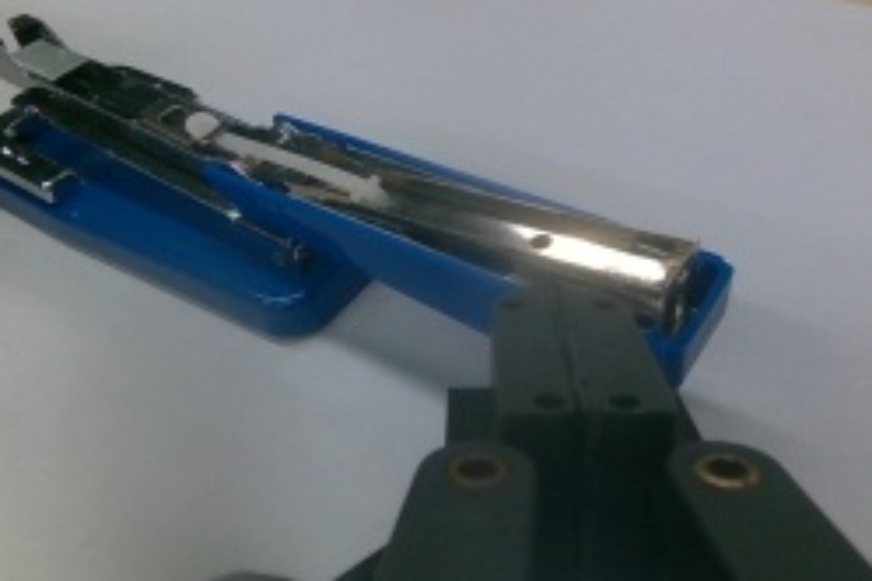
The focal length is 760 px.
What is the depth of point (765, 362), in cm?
15.9
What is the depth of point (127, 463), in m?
0.156
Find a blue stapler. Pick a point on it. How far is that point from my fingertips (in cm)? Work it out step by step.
Where the fingertips would meet: pixel (545, 344), depth ≈ 11.2 cm
Blue stapler: pixel (271, 215), depth ≈ 16.7 cm
Ahead = object depth - fingertip depth = 16.7 - 11.2 = 5.5 cm
Right of the fingertips ≈ -5.6 cm
Down from the fingertips ≈ -2.5 cm
Distance = √(ahead² + right² + down²) = √(5.5² + (-5.6)² + (-2.5)²) = 8.2 cm
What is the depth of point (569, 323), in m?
0.094
